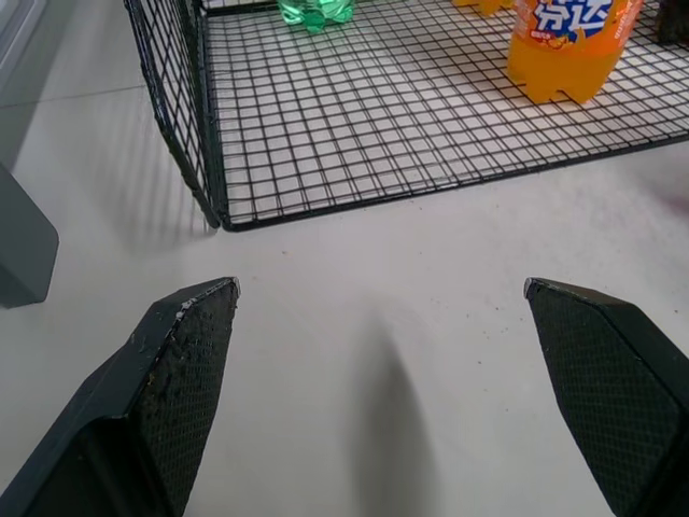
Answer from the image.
* **further back: point (417, 54) or point (177, 437):** point (417, 54)
* **camera-to-point (151, 402) distance (mm):** 61
* **point (52, 110) z distance from camera (mm):** 264
* **distance between point (346, 275) and point (52, 110) (mm):** 229
* **nearer item, point (626, 367) vs point (530, 283):** point (626, 367)
